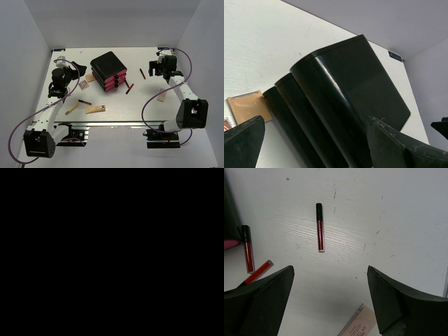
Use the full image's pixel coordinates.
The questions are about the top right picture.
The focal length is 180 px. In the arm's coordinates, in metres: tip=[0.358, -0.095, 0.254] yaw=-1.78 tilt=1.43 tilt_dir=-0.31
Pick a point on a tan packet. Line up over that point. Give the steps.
Tan packet: pixel (249, 106)
Spot straight below the gripper: (235, 162)
Gap right in the image ≈ -0.001 m
Gap up in the image ≈ 0.103 m
Image right, in the arm's axes = (cos(yaw), sin(yaw)) = (cos(-1.78), sin(-1.78)) = (-0.208, -0.978)
Image up, in the arm's axes = (-sin(yaw), cos(yaw)) = (0.978, -0.208)
Move = gap right × image right + gap up × image up = -0.001 × (-0.208, -0.978) + 0.103 × (0.978, -0.208) = (0.101, -0.020) m
New position = tip + move = (0.358, -0.095) + (0.101, -0.020) = (0.459, -0.115) m
Length of the move = √(0.101² + (-0.020)²) = 0.103 m
Lined up before moving (within 0.02 m)? 0.103 ≥ 0.02, so no
